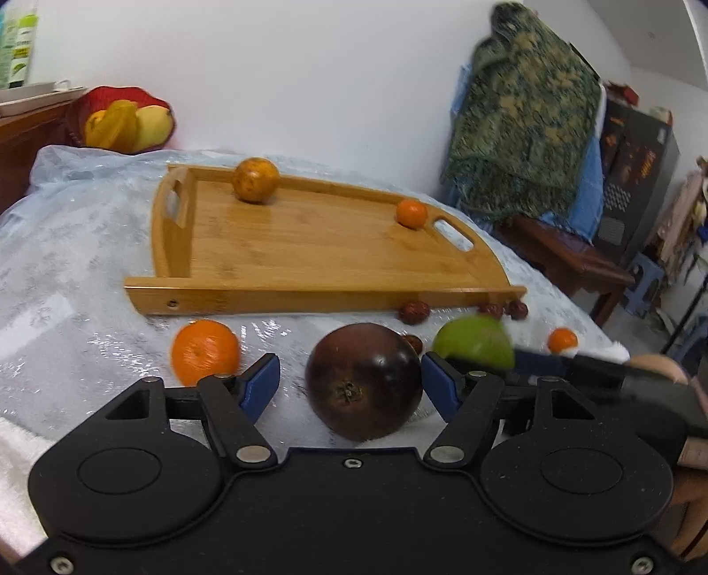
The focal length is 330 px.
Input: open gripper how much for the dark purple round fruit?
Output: About 49 mm.
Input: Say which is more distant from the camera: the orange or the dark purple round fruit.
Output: The orange.
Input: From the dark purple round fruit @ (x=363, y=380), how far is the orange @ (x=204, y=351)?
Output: About 87 mm.
